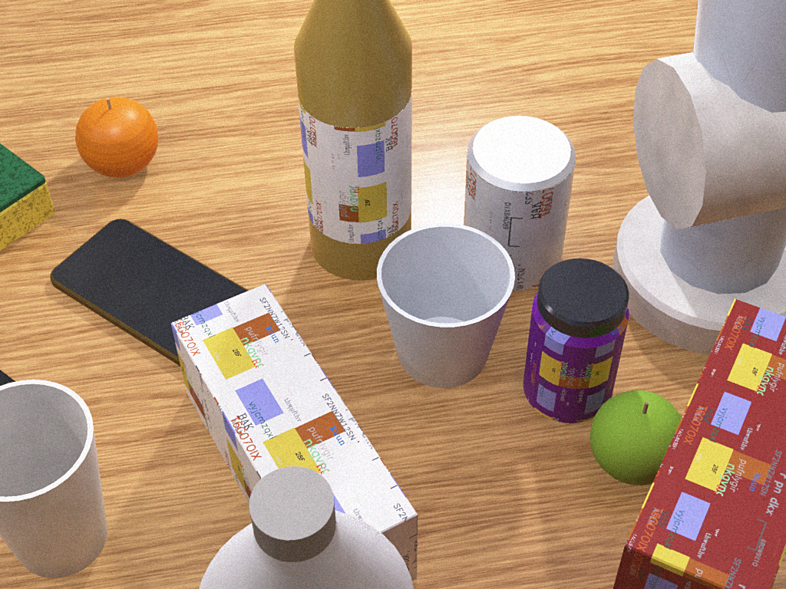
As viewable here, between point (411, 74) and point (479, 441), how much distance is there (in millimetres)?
245

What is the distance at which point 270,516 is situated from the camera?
0.436 meters

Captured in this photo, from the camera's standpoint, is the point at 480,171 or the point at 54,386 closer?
the point at 54,386

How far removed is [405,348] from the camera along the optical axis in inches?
32.59

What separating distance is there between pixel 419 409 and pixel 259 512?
1.347ft

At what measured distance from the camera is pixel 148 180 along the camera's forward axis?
987mm

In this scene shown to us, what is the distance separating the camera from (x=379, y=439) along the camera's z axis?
0.827 meters

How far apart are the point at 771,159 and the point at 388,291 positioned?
0.258 meters

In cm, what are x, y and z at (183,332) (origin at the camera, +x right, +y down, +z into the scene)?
(-13.2, 2.4, 78.8)

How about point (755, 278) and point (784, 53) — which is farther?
point (755, 278)

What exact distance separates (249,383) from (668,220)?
29.1cm

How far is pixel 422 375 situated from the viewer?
0.845 meters

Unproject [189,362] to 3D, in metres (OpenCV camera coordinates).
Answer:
(-0.129, 0.043, 0.789)

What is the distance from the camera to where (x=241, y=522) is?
788 mm

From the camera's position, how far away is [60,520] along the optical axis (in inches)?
27.82

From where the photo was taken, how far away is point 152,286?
2.969ft

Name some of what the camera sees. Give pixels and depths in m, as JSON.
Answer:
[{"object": "phone", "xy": [140, 283], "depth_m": 0.907}]

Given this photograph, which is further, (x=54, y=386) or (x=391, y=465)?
(x=391, y=465)
